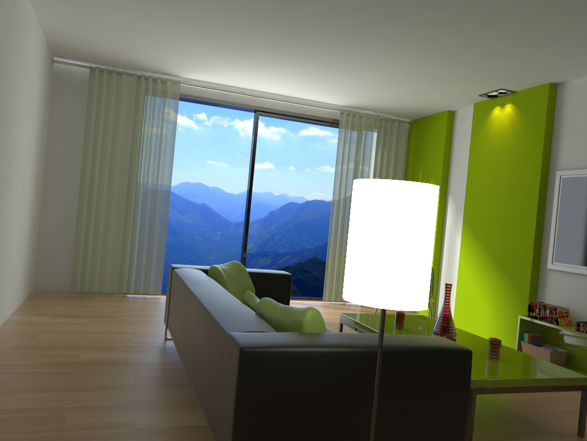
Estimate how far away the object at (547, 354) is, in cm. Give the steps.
Endpoints: (520, 342), (566, 358)
Physical size ≈ 43.9 cm
Apparent size = √((566 − 520)² + (358 − 342)²) = 49 px
Focal length ≈ 510 px
Distance from the camera = focal length × physical size ÷ apparent size = 510 × 43.9 ÷ 49 = 456.9 cm
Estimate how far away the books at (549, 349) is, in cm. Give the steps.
Endpoints: (537, 347), (558, 350)
Physical size ≈ 19.1 cm
Apparent size = √((558 − 537)² + (350 − 347)²) = 21 px
Distance from the camera = focal length × physical size ÷ apparent size = 510 × 19.1 ÷ 21 = 463.9 cm
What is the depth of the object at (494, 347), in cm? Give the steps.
Endpoints: (495, 338), (493, 359)
Physical size ≈ 13.5 cm
Apparent size = √((495 − 493)² + (359 − 338)²) = 21 px
Distance from the camera = focal length × physical size ÷ apparent size = 510 × 13.5 ÷ 21 = 327.9 cm
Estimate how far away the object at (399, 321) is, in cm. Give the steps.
Endpoints: (400, 311), (399, 330)
Physical size ≈ 13.8 cm
Apparent size = √((400 − 399)² + (330 − 311)²) = 19 px
Distance from the camera = focal length × physical size ÷ apparent size = 510 × 13.8 ÷ 19 = 370.4 cm
